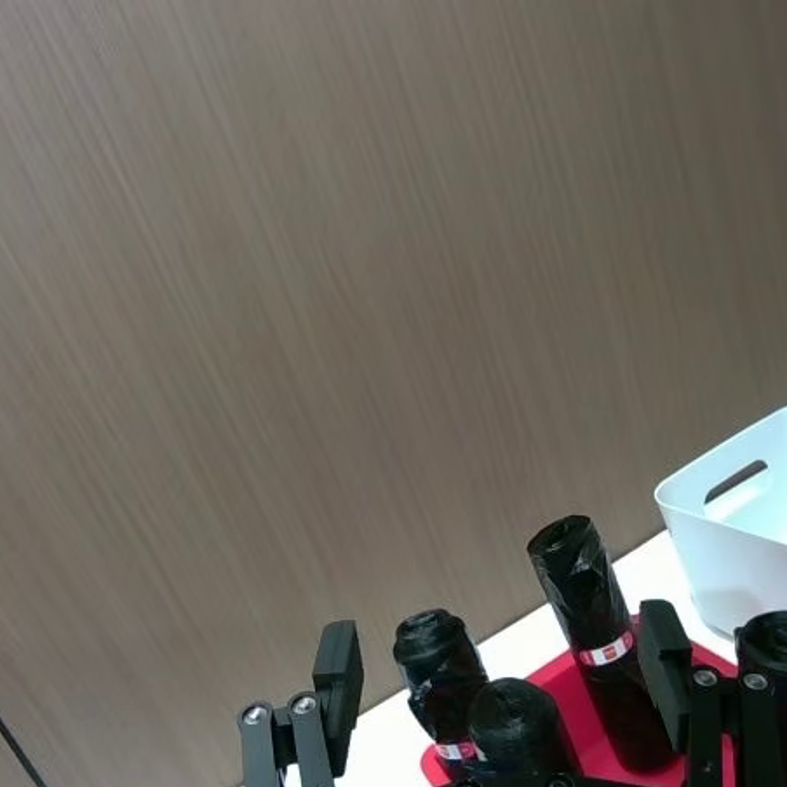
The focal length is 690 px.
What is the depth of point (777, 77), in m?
0.67
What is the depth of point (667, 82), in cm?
61.7
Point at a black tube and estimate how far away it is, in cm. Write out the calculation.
Pixel: (566, 552)
Edges: (555, 523), (654, 769)
Size in pixels = √((654 − 555)² + (769 − 523)²) = 265 px
Actual size ≈ 16.0 cm
Depth = focal length × actual size / size in pixels = 690 × 16.0 / 265 = 41.7 cm
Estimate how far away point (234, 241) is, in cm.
47.9
